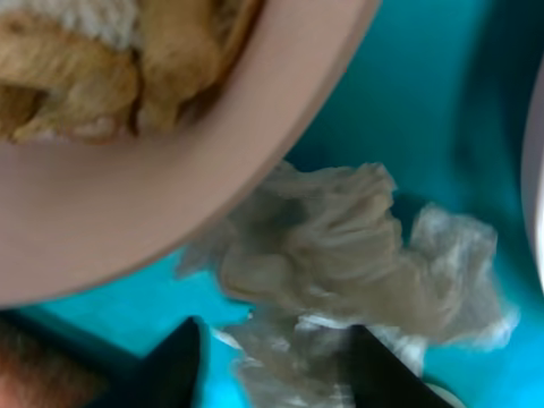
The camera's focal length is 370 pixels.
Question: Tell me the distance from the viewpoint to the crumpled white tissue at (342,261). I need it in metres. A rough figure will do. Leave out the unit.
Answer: 0.09

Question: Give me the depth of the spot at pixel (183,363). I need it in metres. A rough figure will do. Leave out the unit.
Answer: 0.07

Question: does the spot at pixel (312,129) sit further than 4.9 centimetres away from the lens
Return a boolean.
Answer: true

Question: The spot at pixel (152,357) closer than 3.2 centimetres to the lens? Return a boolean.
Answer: false

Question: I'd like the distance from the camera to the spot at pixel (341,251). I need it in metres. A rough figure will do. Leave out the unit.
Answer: 0.09

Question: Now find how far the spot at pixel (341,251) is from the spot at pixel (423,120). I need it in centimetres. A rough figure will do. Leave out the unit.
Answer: 4

